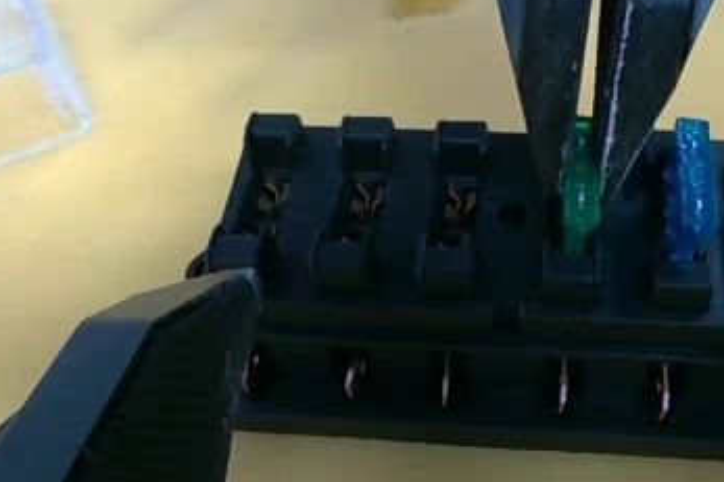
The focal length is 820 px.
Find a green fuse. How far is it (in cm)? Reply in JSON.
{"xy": [581, 193], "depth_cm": 10.5}
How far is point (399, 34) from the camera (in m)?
0.174
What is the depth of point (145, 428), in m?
0.069
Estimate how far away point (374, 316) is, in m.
0.108
